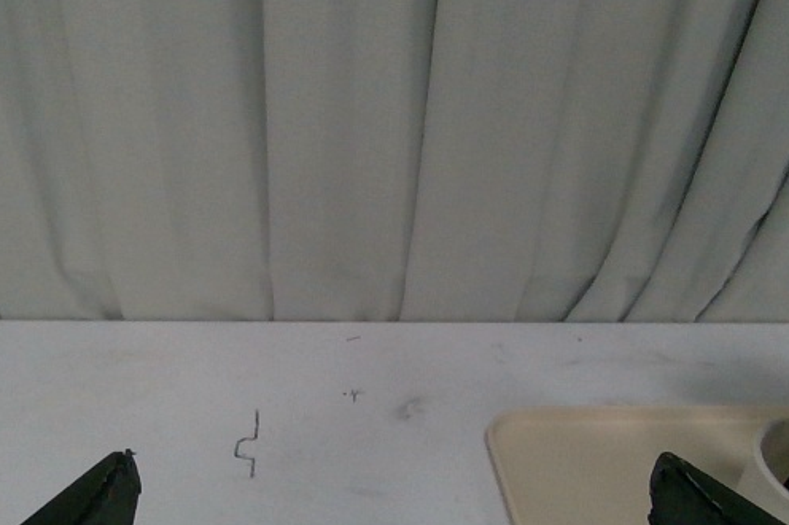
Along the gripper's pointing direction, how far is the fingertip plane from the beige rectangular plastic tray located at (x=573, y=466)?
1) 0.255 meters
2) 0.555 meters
1
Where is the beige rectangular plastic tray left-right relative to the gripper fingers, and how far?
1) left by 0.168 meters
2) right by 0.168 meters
2
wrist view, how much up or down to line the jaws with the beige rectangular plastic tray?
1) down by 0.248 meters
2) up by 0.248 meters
1
